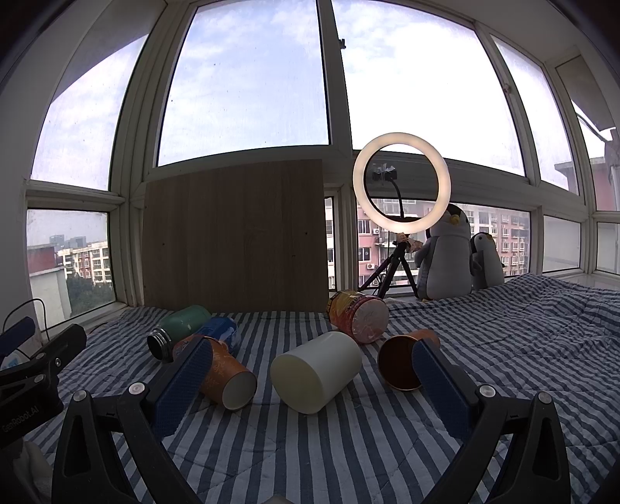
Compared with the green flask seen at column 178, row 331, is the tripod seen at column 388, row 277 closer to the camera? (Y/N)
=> N.
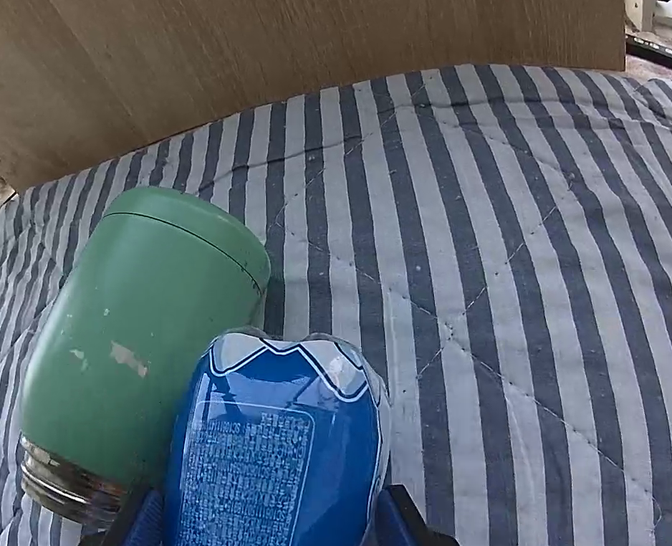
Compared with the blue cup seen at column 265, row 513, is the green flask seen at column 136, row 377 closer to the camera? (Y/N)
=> N.
